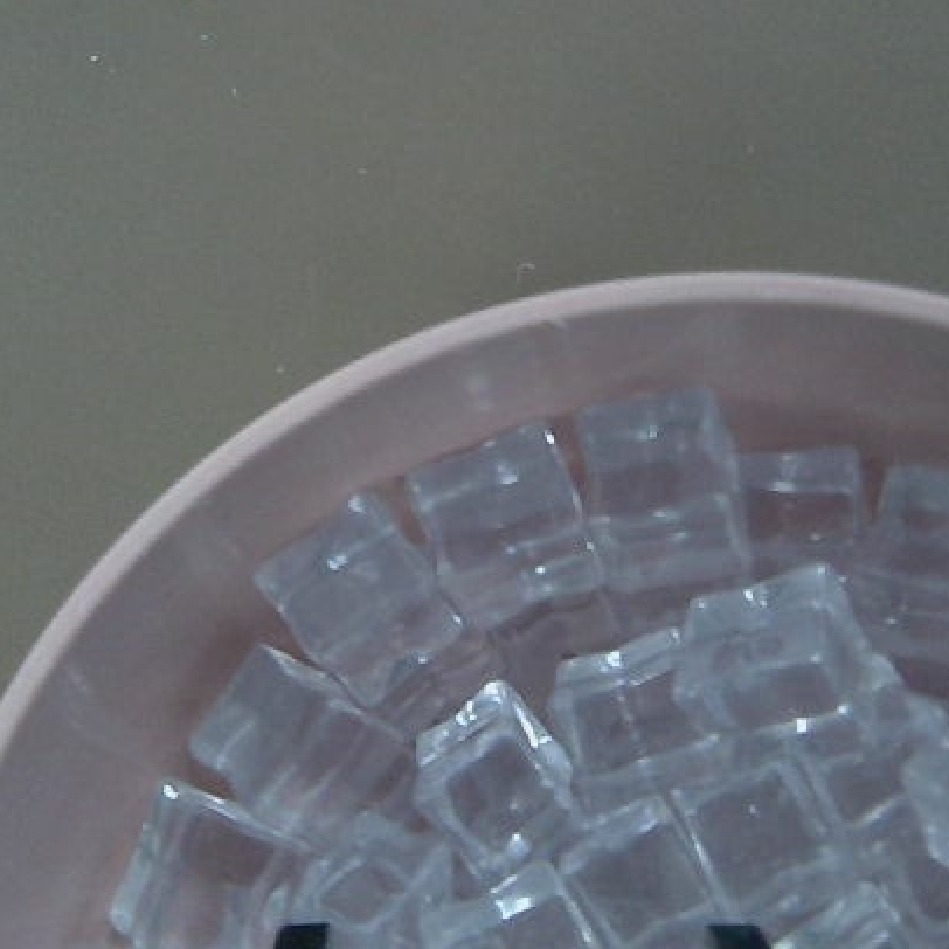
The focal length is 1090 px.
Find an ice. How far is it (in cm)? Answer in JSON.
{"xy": [309, 760], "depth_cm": 16.8}
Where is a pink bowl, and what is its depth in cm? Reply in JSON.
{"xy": [887, 370], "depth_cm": 14.1}
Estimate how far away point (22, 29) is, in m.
0.24
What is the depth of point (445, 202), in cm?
23.0
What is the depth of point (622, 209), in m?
0.23
